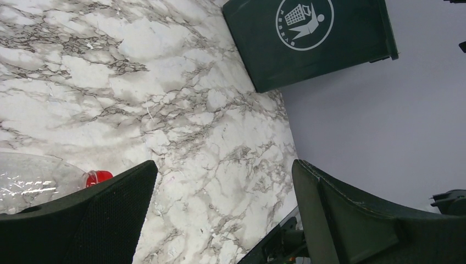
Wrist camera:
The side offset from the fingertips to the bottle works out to 19.6 cm to the left.
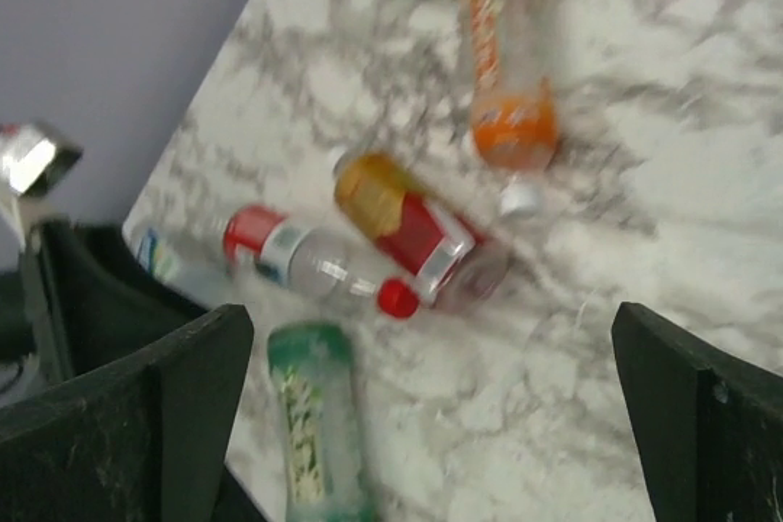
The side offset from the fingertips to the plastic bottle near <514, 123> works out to 4.9 cm to the right.
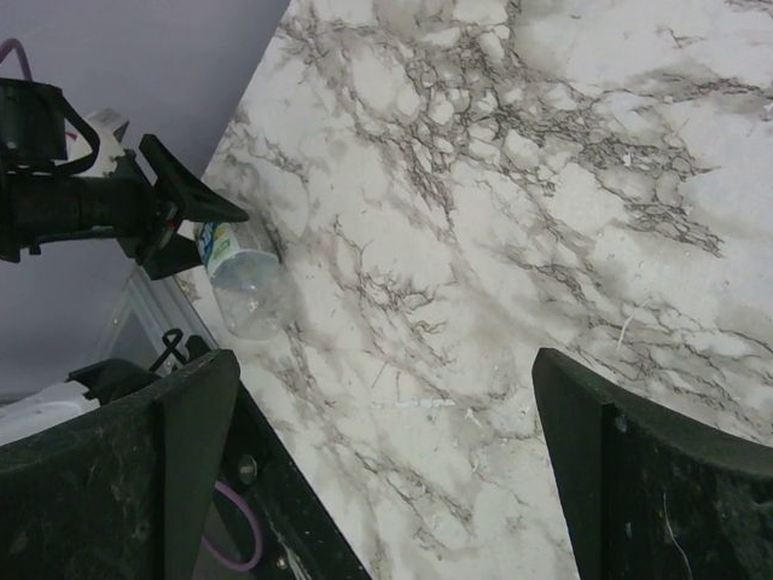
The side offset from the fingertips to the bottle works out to 14.9 cm to the left.
